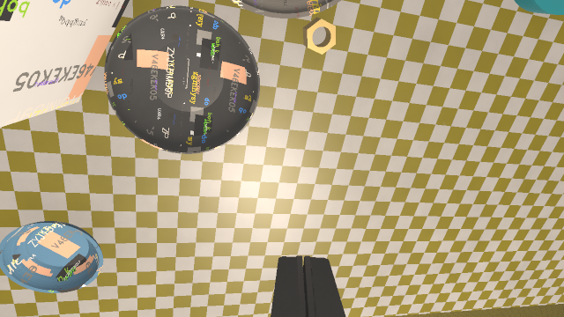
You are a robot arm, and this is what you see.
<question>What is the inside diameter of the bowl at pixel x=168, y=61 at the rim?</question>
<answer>0.116 meters</answer>
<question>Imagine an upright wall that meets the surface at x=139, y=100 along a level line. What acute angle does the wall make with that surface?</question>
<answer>53 deg</answer>
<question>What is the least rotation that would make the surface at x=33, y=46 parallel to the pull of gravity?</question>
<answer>14 deg</answer>
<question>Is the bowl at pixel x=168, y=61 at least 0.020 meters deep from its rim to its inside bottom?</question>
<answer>Yes</answer>
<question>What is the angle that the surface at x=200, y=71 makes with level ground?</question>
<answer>0 deg</answer>
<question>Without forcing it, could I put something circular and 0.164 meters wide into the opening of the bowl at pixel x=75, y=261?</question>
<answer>No</answer>
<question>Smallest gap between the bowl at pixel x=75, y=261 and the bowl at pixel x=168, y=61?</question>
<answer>0.116 meters</answer>
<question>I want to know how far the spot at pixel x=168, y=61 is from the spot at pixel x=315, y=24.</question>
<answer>0.128 meters</answer>
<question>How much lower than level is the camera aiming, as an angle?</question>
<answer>60 deg</answer>
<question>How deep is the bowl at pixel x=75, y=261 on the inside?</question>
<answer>0.019 meters</answer>
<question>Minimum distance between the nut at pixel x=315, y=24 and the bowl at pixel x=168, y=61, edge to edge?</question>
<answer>0.051 meters</answer>
